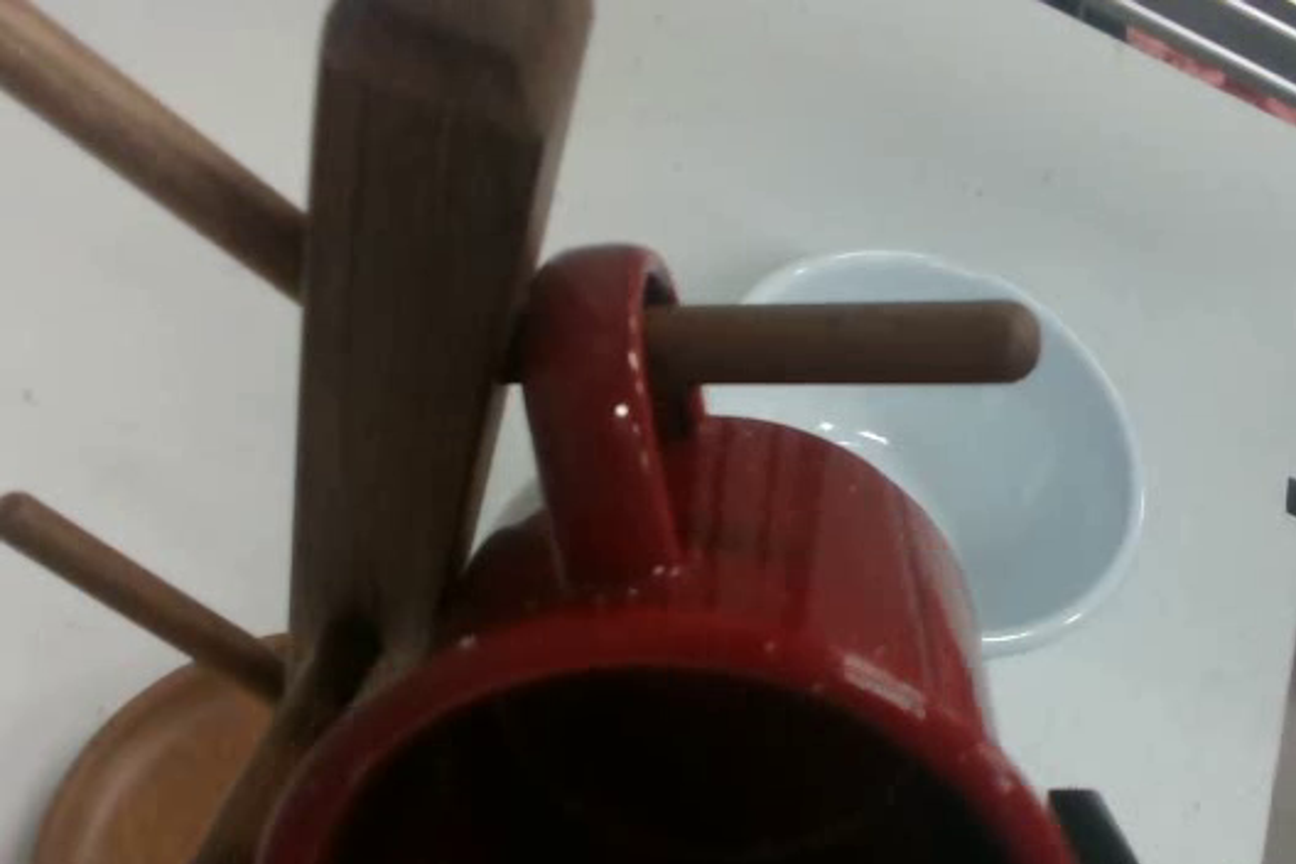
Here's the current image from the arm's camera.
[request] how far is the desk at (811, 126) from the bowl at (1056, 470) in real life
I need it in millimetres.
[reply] 190
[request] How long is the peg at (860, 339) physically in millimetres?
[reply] 43
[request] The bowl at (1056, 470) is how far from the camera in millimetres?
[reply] 474
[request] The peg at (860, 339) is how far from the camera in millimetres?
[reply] 160
